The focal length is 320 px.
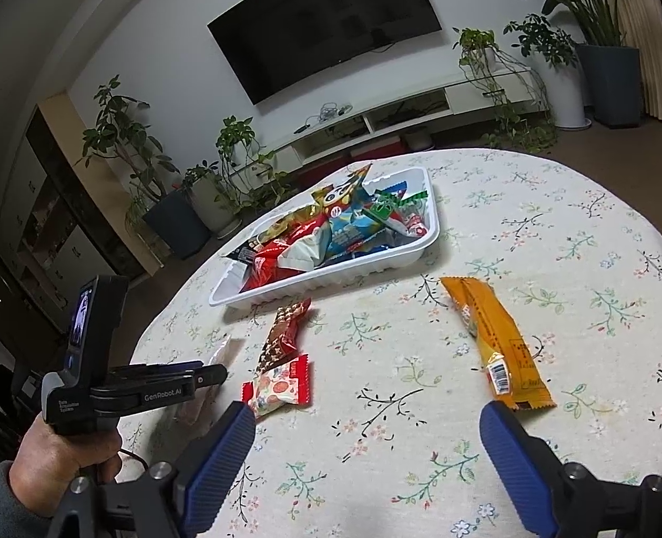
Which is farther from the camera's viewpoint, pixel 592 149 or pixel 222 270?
pixel 592 149

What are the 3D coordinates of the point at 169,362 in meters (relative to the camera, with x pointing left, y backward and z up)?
(0.216, -0.372, -0.114)

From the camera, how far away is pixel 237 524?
158 mm

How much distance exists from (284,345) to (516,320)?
178 millimetres

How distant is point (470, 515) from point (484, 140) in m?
1.994

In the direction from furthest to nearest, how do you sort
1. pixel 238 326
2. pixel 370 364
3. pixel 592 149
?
1. pixel 592 149
2. pixel 238 326
3. pixel 370 364

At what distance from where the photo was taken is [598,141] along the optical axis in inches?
47.43

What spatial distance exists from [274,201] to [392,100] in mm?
1000

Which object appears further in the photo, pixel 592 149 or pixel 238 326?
pixel 592 149

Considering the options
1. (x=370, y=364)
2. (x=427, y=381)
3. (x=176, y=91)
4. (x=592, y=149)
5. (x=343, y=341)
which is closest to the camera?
(x=427, y=381)

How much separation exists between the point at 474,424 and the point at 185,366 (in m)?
0.250

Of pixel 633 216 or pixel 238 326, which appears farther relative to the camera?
pixel 238 326

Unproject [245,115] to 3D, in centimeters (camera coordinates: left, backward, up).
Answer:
(62.8, -208.5, 111.9)

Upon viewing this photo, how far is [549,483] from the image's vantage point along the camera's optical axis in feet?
0.169

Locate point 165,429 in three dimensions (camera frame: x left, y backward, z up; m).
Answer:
(0.178, -0.271, -0.157)

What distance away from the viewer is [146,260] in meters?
2.713

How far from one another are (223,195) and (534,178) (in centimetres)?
219.2

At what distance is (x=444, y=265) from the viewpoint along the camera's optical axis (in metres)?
0.261

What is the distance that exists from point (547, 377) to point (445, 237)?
175 millimetres

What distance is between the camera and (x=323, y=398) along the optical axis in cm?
21.3

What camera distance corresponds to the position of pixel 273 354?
10.19 inches

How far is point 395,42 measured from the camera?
1.662 meters

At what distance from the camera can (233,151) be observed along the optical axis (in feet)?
6.876
